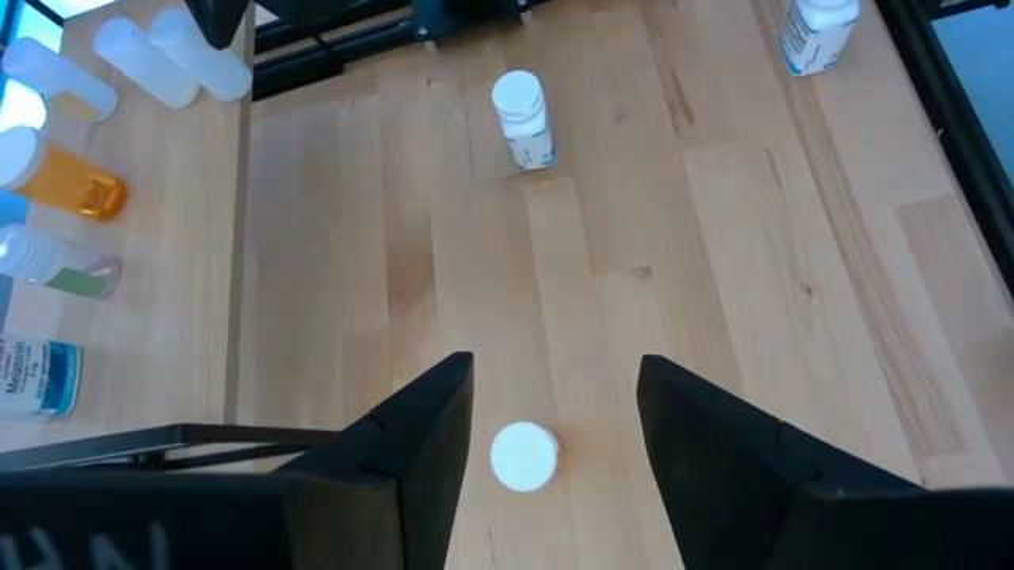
> Copying the photo's arrangement of the white-capped bottle at pixel (818, 24) and the orange bottle at pixel (43, 171) onto a shelf, which side would the orange bottle at pixel (43, 171) occupy, right or left?
(A) right (B) left
B
> Pushing the orange bottle at pixel (43, 171) in a straight line until it touches the white cap at pixel (526, 448): which way does the orange bottle at pixel (43, 171) travel in the camera's view, right or left?
(A) left (B) right
B
> Would the white-capped bottle at pixel (818, 24) be left of centre in a horizontally flipped copy of this image?
(A) no (B) yes
B
> When handing tools across in bottom-to-top image order, which of the orange bottle at pixel (43, 171) or the white-capped bottle at pixel (818, 24) passes over first?
(A) the white-capped bottle (B) the orange bottle
B
> If the arm is centered on the translucent white bottle at pixel (43, 260) and needs to be centered on the white cap at pixel (526, 448), does it move right or left in the camera view?
(A) left (B) right
B
